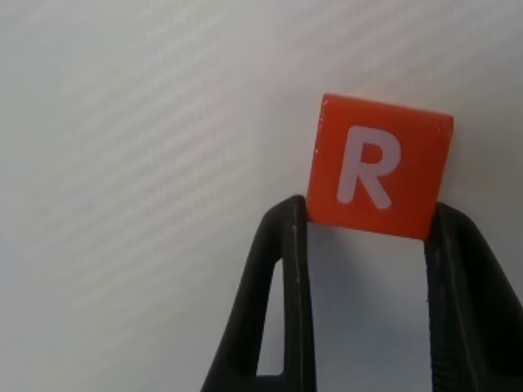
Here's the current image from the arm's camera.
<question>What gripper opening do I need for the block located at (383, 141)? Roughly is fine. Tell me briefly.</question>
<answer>0.03 m wide.</answer>
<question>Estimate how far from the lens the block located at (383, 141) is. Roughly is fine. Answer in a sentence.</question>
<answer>I'd say 0.11 m.</answer>
